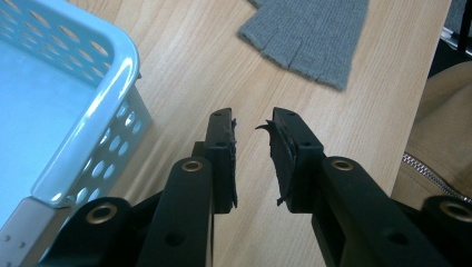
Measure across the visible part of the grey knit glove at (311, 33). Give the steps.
Physical size ≈ 9.1 cm
Endpoints: (252, 17), (356, 45)
Size in the image = √((356 - 252)² + (45 - 17)²) = 108 px
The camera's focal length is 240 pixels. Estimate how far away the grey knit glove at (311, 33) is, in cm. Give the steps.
Depth = focal length · physical size / size in the image = 240 · 9.1 / 108 = 20.2 cm
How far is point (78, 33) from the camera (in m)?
0.101
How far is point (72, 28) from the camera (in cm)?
9.9
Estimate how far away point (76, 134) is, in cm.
8.1
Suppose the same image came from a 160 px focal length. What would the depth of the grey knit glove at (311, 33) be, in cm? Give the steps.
Depth = focal length · physical size / size in the image = 160 · 9.1 / 108 = 13.5 cm
